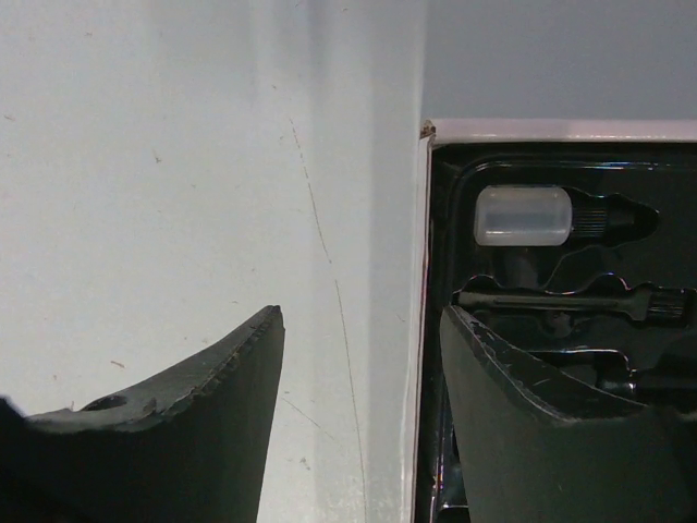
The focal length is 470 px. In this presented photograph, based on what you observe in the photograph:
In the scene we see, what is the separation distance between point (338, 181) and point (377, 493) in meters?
0.163

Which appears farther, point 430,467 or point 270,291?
point 270,291

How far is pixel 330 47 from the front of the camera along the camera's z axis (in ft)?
0.660

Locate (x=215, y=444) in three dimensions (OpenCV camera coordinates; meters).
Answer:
(-0.023, 0.032, 0.083)

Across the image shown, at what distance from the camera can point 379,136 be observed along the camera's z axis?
20.7 cm

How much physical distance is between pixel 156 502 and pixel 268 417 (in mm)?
65

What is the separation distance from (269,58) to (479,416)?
172 millimetres

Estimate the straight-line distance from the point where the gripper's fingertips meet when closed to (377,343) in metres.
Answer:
0.082

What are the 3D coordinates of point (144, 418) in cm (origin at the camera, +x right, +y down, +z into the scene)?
(-2.6, 2.0, 6.1)

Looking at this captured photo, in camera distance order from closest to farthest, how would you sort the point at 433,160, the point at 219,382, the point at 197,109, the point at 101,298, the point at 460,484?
the point at 219,382 → the point at 433,160 → the point at 460,484 → the point at 197,109 → the point at 101,298

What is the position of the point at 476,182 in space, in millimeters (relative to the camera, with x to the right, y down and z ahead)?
(43, -26, 155)

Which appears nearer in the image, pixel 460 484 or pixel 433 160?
pixel 433 160

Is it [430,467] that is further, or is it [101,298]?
[101,298]

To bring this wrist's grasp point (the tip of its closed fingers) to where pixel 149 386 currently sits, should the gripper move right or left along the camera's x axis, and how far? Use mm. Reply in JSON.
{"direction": "left", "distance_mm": 41}

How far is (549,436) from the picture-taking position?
0.063m

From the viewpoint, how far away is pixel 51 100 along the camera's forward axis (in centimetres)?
21.6

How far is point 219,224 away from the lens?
222 millimetres

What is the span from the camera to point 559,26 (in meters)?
0.191

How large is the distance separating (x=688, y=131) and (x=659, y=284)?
0.082 meters

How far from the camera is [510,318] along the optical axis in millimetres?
167

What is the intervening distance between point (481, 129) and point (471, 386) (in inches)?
5.18

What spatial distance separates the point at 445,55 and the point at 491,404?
6.21 inches

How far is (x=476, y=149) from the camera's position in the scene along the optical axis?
0.153 m

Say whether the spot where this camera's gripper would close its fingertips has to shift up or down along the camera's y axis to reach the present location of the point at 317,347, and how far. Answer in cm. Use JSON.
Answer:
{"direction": "down", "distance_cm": 2.4}

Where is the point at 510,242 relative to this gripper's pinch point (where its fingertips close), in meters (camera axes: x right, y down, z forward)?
(0.052, -0.024, 0.011)

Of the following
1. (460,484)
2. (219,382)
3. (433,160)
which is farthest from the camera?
(460,484)

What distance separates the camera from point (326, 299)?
22.5cm
